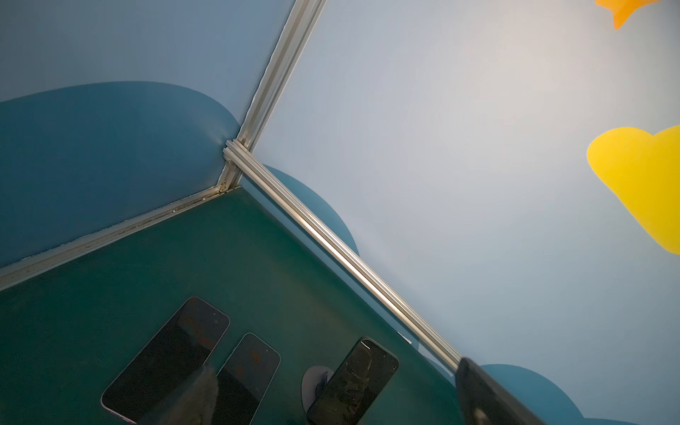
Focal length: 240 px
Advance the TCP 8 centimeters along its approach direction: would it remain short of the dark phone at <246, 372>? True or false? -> True
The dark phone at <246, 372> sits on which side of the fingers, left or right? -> Left
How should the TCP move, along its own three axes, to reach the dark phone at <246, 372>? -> 12.6 centimeters to the left; 23.4 centimeters down; 16.6 centimeters forward
